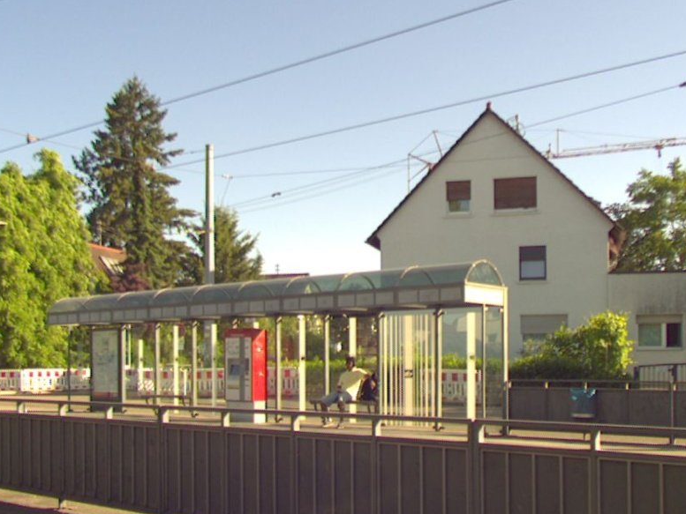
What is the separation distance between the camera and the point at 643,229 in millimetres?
57321

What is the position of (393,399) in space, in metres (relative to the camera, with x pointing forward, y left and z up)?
(17.07, -0.98, -2.71)

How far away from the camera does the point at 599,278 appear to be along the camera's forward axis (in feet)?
116

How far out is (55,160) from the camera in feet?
164

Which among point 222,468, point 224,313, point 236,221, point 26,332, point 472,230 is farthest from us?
point 236,221

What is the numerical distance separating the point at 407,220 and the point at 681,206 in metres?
27.4

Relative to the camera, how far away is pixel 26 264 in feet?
148

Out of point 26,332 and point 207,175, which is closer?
point 207,175

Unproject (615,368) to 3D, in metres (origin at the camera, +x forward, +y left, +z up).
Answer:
(24.81, -7.65, -3.04)

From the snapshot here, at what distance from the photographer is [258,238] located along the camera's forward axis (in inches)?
2574

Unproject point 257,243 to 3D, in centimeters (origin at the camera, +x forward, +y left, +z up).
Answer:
(6511, 630, 90)

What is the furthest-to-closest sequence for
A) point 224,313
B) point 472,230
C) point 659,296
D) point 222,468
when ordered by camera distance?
point 472,230
point 659,296
point 224,313
point 222,468

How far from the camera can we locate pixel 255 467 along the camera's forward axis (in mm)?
6134

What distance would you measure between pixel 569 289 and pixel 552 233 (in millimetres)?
2338

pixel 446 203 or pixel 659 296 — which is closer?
pixel 659 296

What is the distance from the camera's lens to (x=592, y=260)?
35.5 metres

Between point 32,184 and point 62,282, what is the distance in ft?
19.0

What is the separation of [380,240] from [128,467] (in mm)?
31024

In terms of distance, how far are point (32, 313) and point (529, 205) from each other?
25506mm

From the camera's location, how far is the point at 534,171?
36.5 metres

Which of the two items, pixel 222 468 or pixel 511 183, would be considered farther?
pixel 511 183

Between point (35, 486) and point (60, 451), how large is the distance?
55 centimetres

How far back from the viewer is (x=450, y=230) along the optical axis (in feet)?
122
